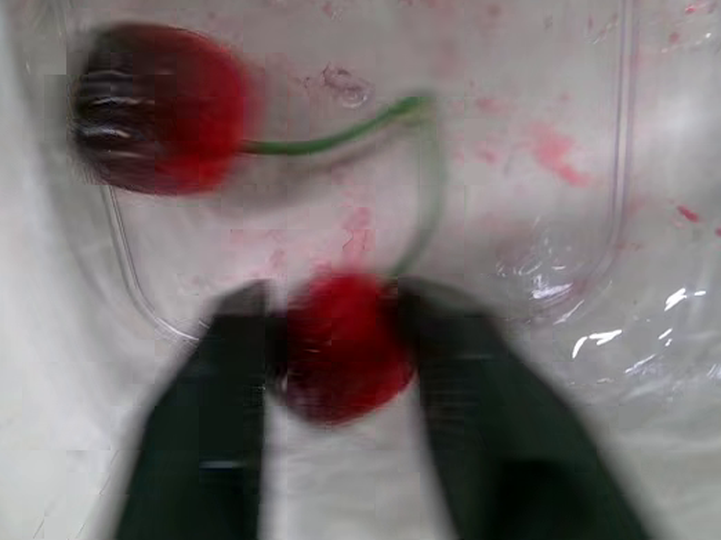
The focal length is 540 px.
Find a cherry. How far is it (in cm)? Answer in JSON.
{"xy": [344, 362], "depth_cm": 9.2}
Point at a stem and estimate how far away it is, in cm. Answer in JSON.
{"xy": [289, 148], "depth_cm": 11.0}
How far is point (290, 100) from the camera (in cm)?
10.8
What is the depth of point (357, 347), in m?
0.09
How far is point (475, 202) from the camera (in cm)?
11.0
